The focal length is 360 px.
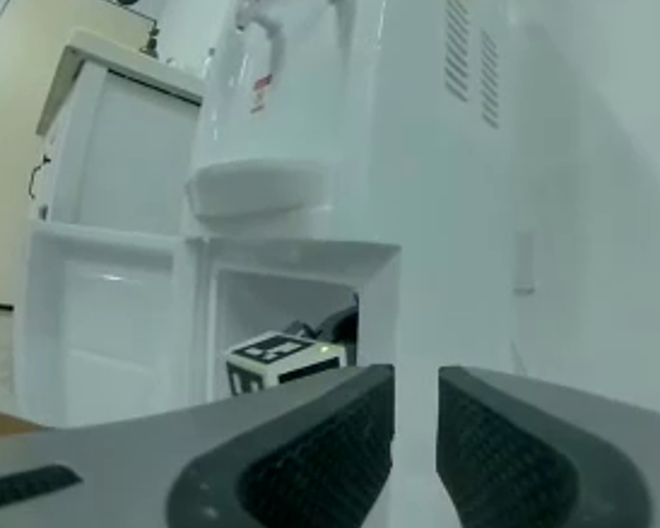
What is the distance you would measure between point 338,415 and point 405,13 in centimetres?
28.6

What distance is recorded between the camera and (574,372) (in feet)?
1.389

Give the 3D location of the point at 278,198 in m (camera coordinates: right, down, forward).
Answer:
(-0.039, -0.047, 0.270)

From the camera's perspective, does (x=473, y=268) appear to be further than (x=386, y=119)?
Yes

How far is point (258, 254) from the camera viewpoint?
0.374 metres

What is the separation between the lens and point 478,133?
1.106 feet

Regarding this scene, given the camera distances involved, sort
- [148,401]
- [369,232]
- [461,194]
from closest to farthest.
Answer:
[369,232] < [461,194] < [148,401]

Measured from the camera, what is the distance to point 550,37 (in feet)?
1.408

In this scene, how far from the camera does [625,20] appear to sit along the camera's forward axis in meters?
0.348

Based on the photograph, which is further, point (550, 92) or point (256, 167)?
point (550, 92)

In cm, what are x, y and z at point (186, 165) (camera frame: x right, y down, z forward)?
(-37.4, -24.1, 91.0)

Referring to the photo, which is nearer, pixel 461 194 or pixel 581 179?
pixel 461 194

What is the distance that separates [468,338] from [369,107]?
229 millimetres

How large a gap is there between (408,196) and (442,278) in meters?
0.079

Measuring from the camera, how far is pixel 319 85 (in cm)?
31.8

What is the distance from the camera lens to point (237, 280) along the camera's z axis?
0.457 metres

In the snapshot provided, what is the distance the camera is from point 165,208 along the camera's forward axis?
872 mm

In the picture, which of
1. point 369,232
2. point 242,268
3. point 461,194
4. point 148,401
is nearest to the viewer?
point 369,232

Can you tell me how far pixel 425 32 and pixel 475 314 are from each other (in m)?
0.267

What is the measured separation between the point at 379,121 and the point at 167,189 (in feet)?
2.558

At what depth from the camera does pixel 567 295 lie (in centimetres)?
43.1

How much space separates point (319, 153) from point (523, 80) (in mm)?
391

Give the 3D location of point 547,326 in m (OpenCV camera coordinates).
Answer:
(0.294, 0.097, 0.448)
